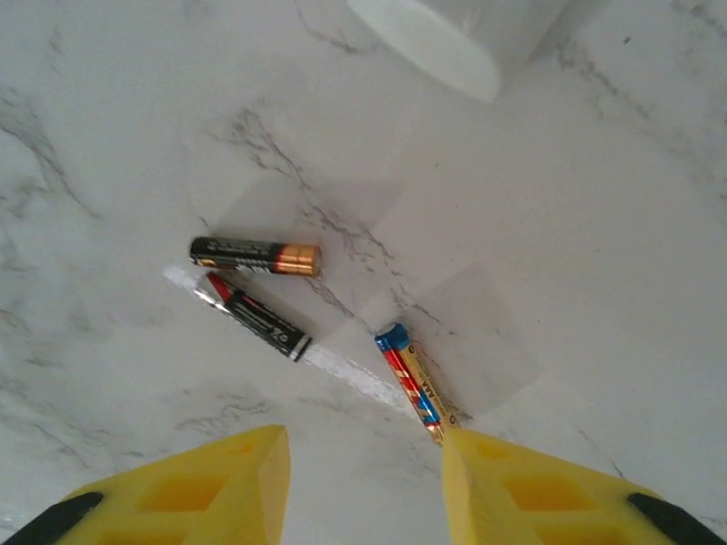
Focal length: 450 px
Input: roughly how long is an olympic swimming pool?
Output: 50 metres
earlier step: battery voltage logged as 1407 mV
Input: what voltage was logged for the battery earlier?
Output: the logged battery voltage was 1407 mV.
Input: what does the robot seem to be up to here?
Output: probably picking up batteries
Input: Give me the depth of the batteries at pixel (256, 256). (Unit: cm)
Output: 14.2
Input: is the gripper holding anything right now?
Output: no, the gripper looks open and isn't holding anything.
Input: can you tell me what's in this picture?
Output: three small batteries lie on a white marbled surface, with yellow gripper fingers at the bottom and part of a white object at the top.
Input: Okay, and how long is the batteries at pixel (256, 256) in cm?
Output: 4.4
